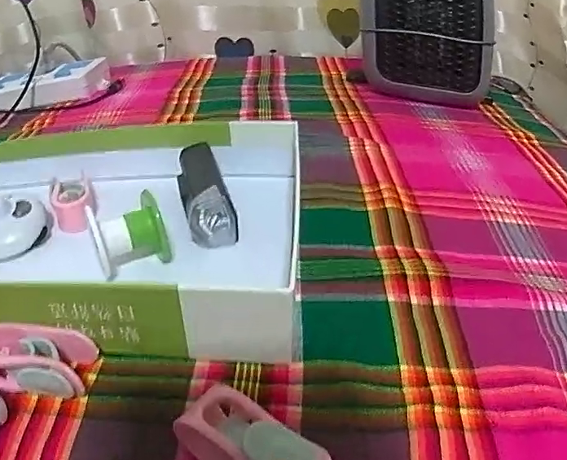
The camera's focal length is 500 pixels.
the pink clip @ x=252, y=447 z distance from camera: 4.9 in
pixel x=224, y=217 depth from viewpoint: 9.0 in
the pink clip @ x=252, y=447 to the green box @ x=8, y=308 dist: 4.3 in
